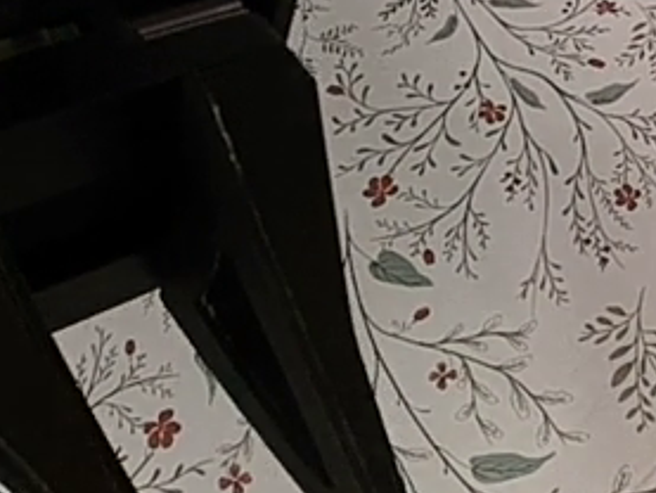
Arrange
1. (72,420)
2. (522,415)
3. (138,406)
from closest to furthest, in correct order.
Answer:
(72,420)
(522,415)
(138,406)

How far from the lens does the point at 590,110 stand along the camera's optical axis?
412 mm

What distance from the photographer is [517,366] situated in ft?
1.15

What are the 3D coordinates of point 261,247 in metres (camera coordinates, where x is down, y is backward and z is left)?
(0.000, -0.122, 0.010)

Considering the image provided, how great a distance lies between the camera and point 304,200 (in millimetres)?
126

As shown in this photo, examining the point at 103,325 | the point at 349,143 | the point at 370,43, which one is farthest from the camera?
the point at 370,43

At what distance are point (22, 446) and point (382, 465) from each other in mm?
53

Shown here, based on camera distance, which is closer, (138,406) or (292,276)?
(292,276)

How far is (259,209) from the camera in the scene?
122 mm

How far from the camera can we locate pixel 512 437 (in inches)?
13.08

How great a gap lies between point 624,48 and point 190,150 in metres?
0.37

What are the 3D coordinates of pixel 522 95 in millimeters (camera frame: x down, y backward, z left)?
(-81, -429, -107)

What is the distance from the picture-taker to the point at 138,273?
158mm

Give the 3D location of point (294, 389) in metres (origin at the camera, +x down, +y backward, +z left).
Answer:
(0.023, -0.128, 0.005)

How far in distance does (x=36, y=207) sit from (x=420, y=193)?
29.8 cm

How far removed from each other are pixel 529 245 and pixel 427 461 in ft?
0.38

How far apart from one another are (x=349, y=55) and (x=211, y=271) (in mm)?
359

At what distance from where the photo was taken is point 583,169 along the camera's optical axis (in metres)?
0.39

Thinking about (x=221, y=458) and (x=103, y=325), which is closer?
(x=221, y=458)

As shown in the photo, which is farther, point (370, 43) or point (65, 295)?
point (370, 43)

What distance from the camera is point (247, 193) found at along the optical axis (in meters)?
0.12

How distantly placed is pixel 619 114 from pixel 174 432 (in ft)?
0.91

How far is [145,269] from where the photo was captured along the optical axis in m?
0.16
